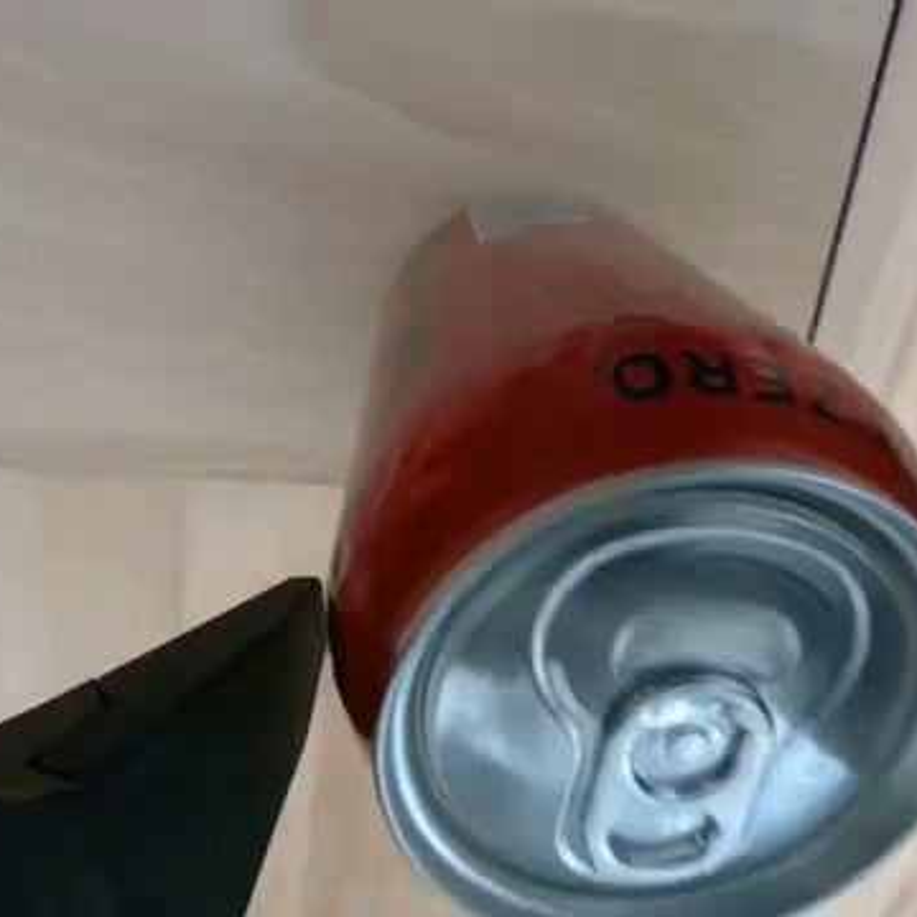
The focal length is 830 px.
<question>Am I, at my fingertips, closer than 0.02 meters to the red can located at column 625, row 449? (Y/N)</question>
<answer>N</answer>
